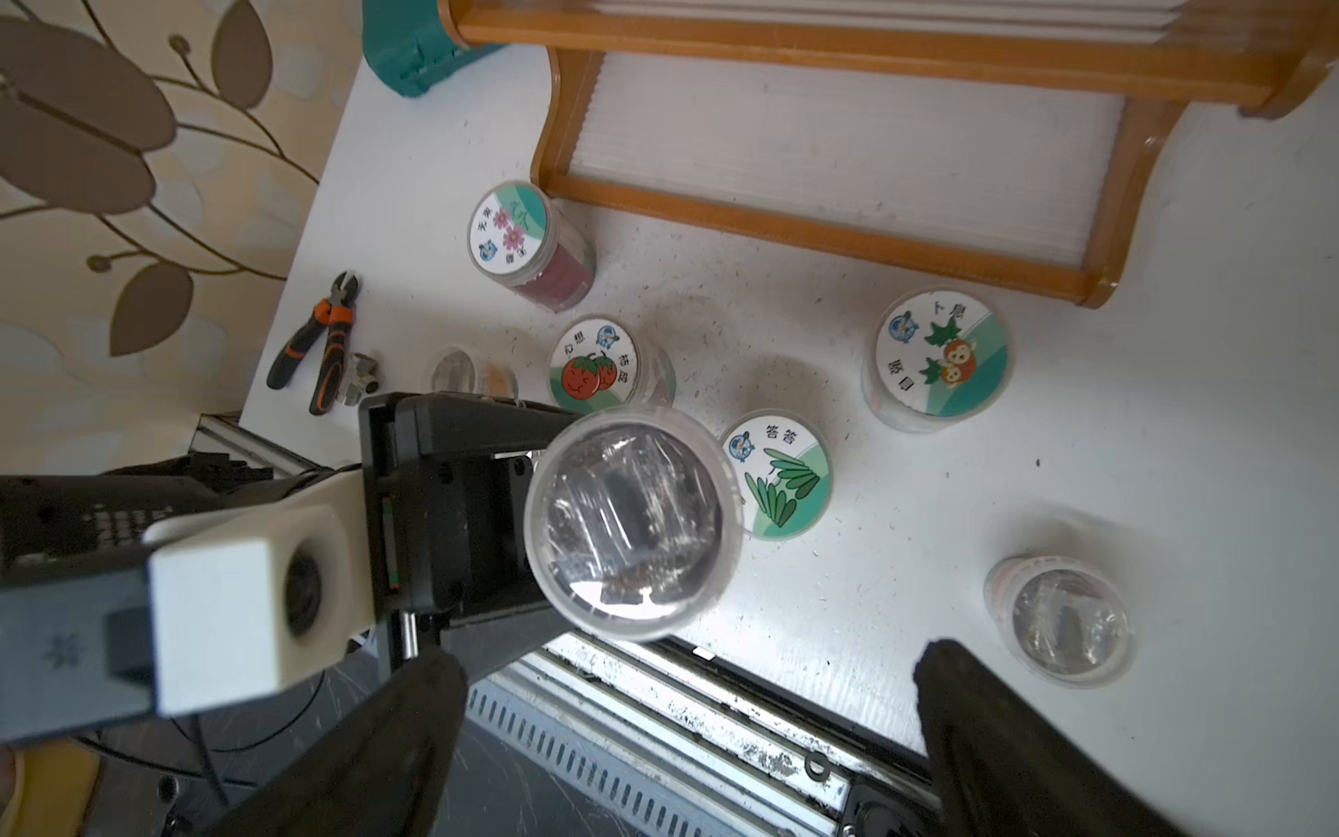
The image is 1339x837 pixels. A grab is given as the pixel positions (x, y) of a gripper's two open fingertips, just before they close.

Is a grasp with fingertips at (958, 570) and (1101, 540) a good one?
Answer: No

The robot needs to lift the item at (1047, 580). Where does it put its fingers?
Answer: [[1012, 674], [1074, 543]]

